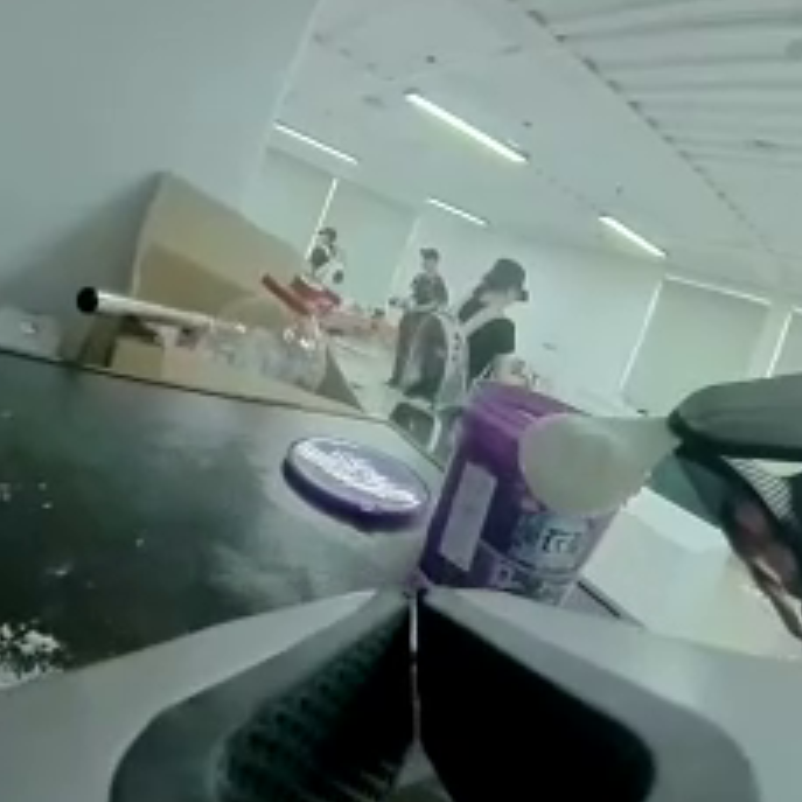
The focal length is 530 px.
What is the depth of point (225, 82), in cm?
139.8
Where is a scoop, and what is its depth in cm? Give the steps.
Pixel: (593, 460)
Edge pixels: (598, 418), (598, 513)
Size in the image = 513 - 418 = 95 px
True size ≈ 3.6 cm
Depth = focal length * true size / size in the image = 530 * 3.6 / 95 = 20.1 cm
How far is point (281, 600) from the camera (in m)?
0.326
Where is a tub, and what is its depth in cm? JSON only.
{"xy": [502, 495], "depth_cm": 38.2}
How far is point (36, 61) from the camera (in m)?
1.078
